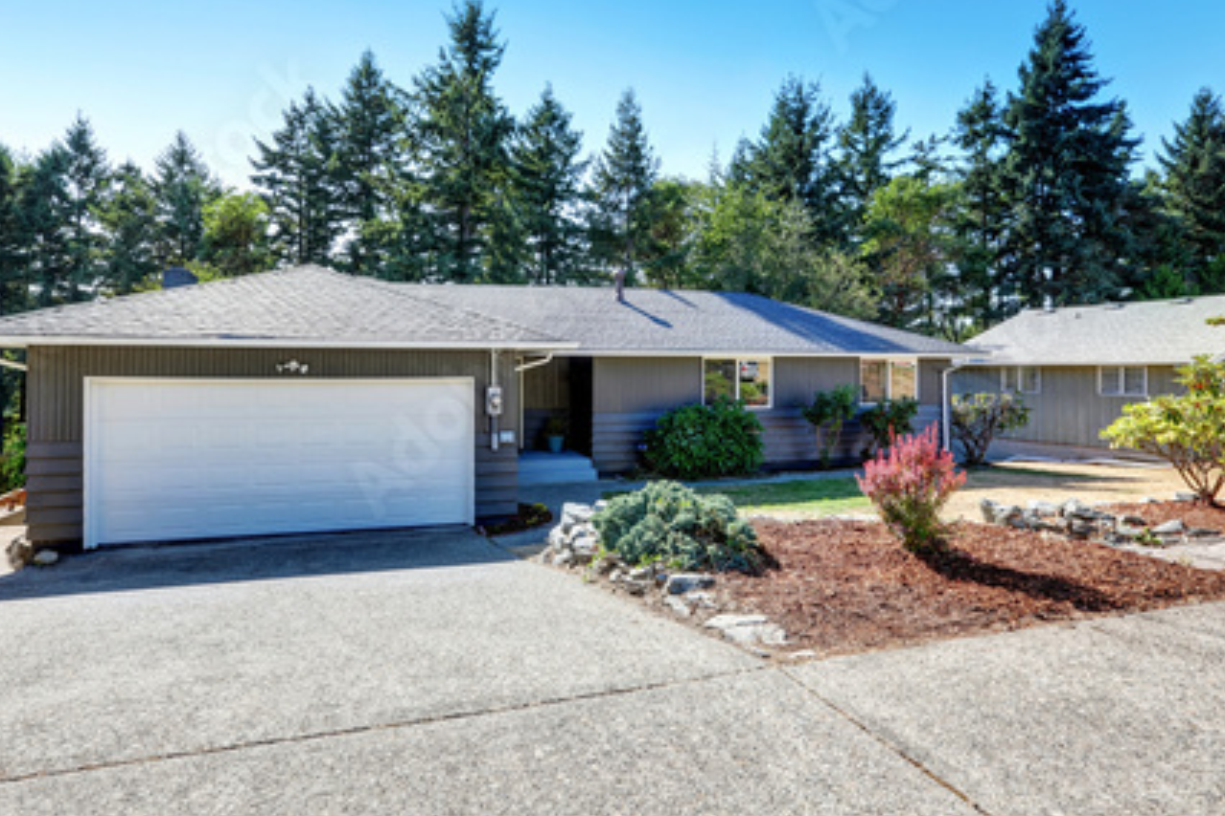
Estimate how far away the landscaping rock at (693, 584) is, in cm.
531.2
